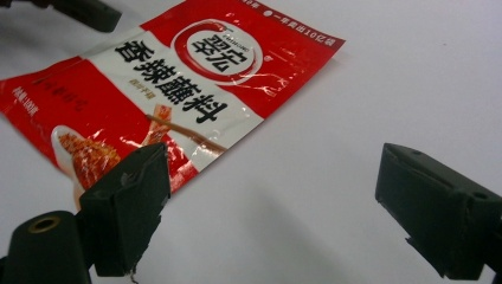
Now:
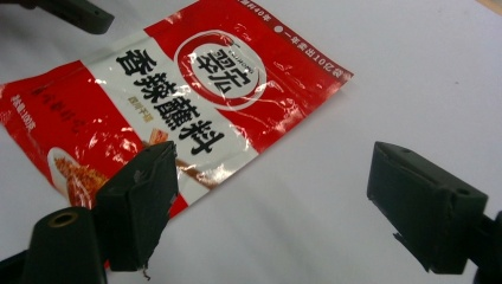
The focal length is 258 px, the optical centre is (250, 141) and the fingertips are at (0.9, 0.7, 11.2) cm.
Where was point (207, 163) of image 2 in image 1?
[213, 130]
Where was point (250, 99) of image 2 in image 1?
[248, 74]
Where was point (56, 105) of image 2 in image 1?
[58, 91]
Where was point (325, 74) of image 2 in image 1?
[318, 45]
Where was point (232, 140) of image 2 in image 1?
[236, 108]
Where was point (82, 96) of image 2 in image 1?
[83, 81]
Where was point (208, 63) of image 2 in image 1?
[204, 47]
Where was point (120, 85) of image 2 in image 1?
[120, 71]
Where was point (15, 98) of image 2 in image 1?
[17, 89]
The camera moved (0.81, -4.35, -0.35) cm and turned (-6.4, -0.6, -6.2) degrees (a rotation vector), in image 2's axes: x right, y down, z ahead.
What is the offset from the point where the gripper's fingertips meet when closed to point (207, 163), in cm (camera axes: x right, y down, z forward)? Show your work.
Match in image 1: (213, 130)
Lens distortion: small
Without the rotation = (213, 130) rotated by (6.4, 0.6, 6.2) degrees = (218, 97)
Parallax in y = 97 - 163 = -66 px
Pixels from centre = 97 - 141 = -44 px
Depth = (focal length * move down - pixels from centre * move ahead) / parallax = (258 * (-4.35) - (-44) * (-0.35)) / (-66) = (-1122.3 - 15.4) / (-66) = -1137.7 / (-66) = 17.2 cm
Right of the camera = (x - centre x) * depth / focal length = (207 - 250) * 17.2 / 258 = -2.9 cm
Down from the camera = (y - centre y) * depth / focal length = (163 - 141) * 17.2 / 258 = 1.5 cm
Offset = (right, down, depth) - fingertips = (-2.9, 1.5, 17.2) - (0.9, 0.7, 11.2) = (-3.8, 0.8, 6.0) cm
Would the fingertips close on that exact spot? no
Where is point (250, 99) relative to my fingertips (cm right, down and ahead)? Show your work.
Match in image 1: (248, 74)
Lens distortion: small
Without the rotation = (248, 74) rotated by (6.4, 0.6, 6.2) degrees = (260, 43)
Parallax in y = 43 - 99 = -56 px
Pixels from centre = 43 - 141 = -98 px
Depth = (focal length * move down - pixels from centre * move ahead) / parallax = (258 * (-4.35) - (-98) * (-0.35)) / (-56) = (-1122.3 - 34.3) / (-56) = -1156.6 / (-56) = 20.7 cm
Right of the camera = (x - centre x) * depth / focal length = (250 - 250) * 20.7 / 258 = 0.0 cm
Down from the camera = (y - centre y) * depth / focal length = (99 - 141) * 20.7 / 258 = -3.4 cm
Offset = (right, down, depth) - fingertips = (0.0, -3.4, 20.7) - (0.9, 0.7, 11.2) = (-0.9, -4.1, 9.5) cm
Would the fingertips close on that exact spot? no
